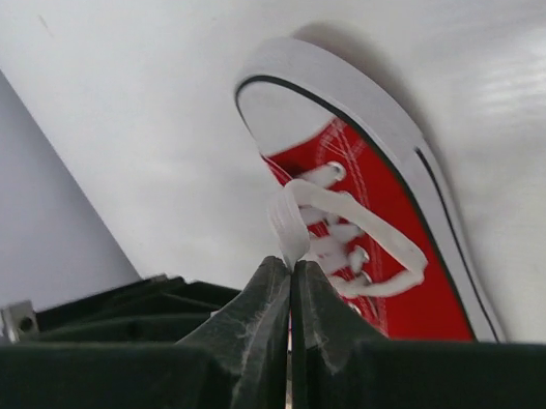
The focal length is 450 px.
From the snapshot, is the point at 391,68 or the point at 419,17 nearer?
the point at 419,17

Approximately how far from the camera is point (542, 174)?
0.631 ft

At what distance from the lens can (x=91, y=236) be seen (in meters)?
0.824

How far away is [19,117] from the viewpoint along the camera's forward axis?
0.745m

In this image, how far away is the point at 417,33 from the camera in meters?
0.197

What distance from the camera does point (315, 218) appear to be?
0.248m

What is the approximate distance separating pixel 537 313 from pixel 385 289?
0.089 meters

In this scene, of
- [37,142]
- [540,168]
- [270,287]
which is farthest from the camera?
[37,142]

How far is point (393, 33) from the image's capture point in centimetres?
20.5

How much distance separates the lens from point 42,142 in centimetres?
76.7

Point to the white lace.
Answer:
(285, 224)

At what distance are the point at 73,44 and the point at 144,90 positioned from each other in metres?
0.111

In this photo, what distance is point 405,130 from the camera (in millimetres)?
213

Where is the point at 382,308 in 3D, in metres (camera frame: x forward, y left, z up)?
(0.238, -0.060, -0.056)

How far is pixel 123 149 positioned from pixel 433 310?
40.5 centimetres

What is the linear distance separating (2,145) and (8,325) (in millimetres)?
646

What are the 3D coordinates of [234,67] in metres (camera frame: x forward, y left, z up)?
(0.300, 0.025, 0.091)

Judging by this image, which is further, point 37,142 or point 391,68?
point 37,142
